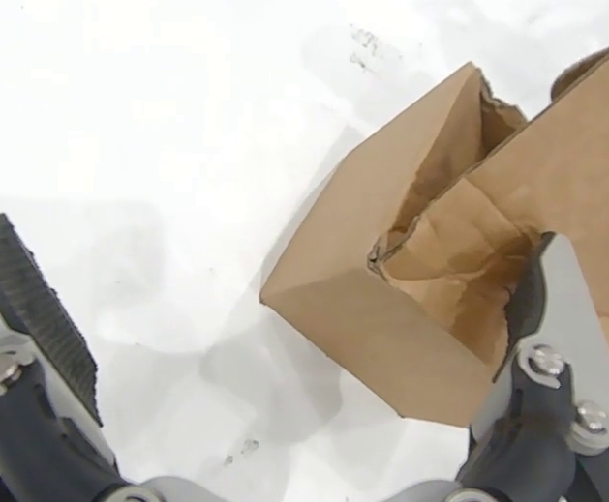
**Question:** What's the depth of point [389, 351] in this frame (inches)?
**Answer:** ~6 inches

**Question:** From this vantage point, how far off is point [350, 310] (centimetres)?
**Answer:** ~14 centimetres

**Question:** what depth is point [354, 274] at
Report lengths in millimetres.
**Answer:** ~118 millimetres

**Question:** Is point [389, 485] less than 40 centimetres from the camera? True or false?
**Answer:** true

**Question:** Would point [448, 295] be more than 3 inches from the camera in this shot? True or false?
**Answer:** true

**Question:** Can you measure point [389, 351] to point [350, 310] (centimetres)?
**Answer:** ~2 centimetres

